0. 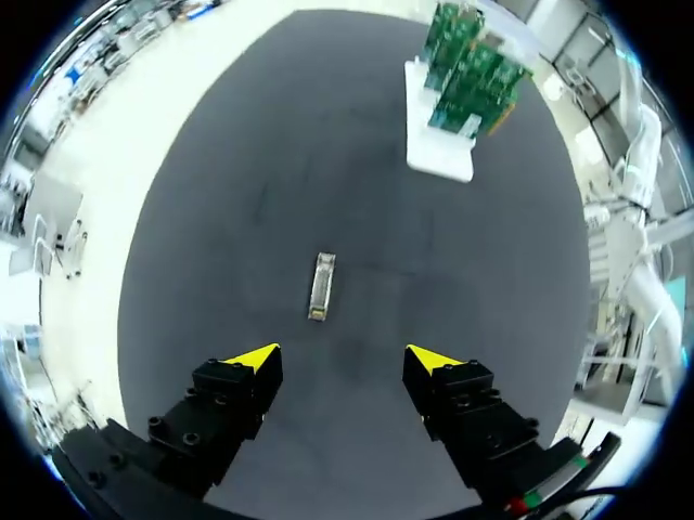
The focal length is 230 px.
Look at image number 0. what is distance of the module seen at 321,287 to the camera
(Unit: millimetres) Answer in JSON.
{"value_mm": 194}
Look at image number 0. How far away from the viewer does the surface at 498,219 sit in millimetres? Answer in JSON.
{"value_mm": 220}
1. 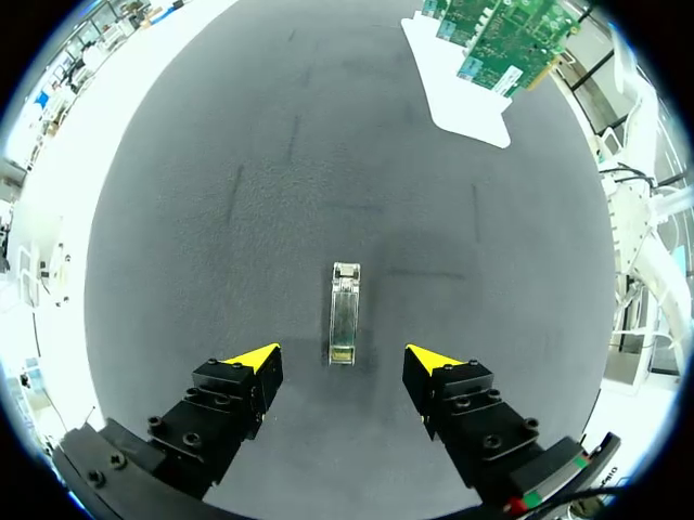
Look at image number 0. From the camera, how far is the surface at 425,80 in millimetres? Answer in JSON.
{"value_mm": 245}
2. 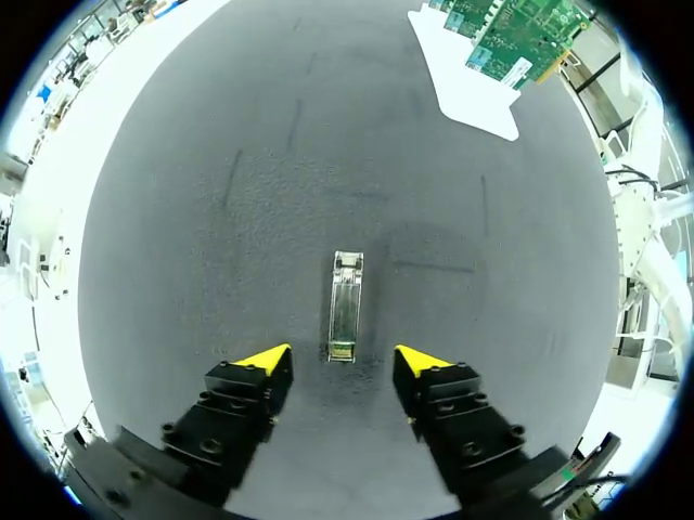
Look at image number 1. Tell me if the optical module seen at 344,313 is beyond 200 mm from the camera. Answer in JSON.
{"value": false}
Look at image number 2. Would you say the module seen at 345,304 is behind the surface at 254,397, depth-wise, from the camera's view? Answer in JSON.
{"value": true}
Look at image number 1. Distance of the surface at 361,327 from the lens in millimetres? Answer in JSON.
{"value_mm": 129}
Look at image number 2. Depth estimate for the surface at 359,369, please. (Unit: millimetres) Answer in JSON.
{"value_mm": 118}
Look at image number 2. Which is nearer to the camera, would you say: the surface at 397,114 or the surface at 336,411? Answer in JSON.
{"value": "surface at 336,411"}
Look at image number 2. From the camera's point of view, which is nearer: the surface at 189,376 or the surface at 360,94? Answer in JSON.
{"value": "surface at 189,376"}
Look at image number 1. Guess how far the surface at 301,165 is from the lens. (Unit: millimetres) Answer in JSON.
{"value_mm": 136}
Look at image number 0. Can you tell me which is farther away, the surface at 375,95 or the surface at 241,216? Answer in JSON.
{"value": "surface at 375,95"}
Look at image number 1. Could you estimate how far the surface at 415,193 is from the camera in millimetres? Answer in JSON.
{"value_mm": 140}
